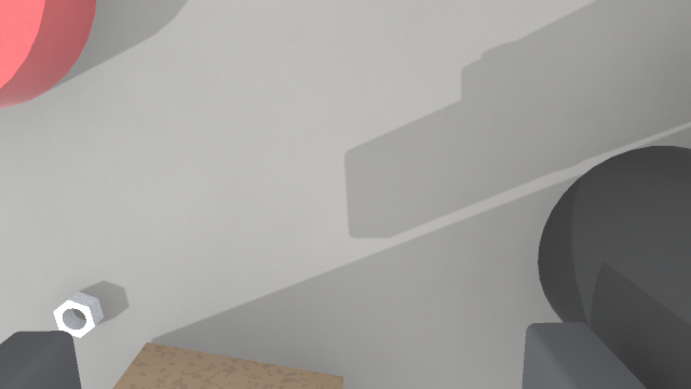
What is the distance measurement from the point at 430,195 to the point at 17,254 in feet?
0.356

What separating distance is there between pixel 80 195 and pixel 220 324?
49mm

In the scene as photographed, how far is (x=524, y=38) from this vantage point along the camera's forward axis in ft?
0.370

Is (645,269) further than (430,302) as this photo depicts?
No

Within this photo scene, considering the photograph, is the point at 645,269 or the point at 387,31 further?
the point at 387,31

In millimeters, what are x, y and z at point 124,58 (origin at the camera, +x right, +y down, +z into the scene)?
(-52, -32, 115)

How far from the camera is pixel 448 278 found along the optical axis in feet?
0.422

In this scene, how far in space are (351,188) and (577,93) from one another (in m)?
0.058

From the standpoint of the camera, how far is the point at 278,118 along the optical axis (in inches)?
4.66

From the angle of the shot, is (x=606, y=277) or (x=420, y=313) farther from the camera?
(x=420, y=313)

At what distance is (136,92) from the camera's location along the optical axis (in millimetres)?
117

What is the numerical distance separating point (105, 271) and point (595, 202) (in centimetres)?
12.2

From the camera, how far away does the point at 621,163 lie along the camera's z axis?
114 millimetres

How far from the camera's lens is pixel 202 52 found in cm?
11.5

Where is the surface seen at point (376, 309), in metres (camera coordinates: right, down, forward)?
(0.008, 0.031, 0.131)

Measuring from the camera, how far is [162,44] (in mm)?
114

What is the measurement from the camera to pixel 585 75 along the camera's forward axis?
0.115 meters

